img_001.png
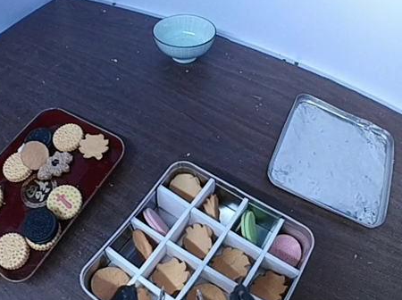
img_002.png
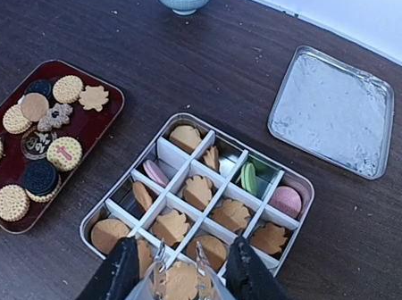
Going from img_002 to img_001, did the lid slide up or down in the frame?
down
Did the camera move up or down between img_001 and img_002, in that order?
down
